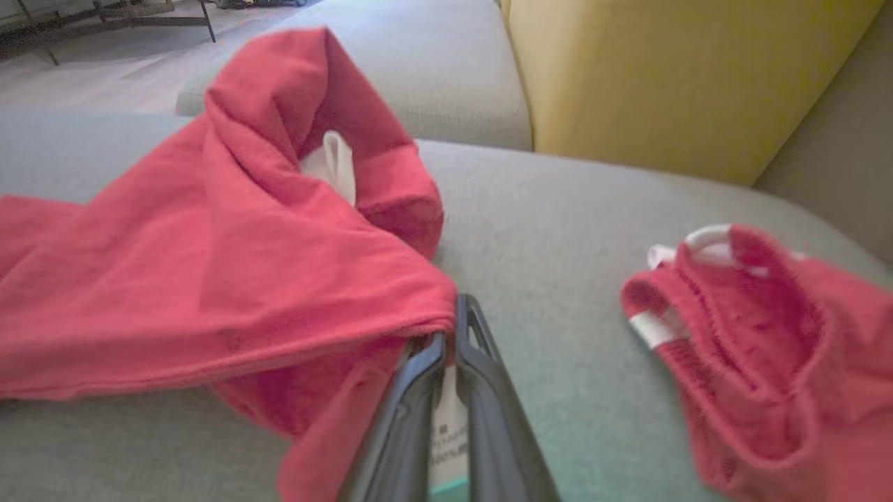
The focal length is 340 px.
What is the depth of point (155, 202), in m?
0.151
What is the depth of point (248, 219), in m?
0.124
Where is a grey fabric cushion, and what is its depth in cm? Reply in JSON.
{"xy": [429, 47], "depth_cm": 63.0}
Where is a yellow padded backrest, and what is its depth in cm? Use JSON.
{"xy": [674, 84], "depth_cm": 39.1}
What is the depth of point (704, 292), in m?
0.158
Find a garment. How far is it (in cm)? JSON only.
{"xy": [218, 279], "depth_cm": 11.9}
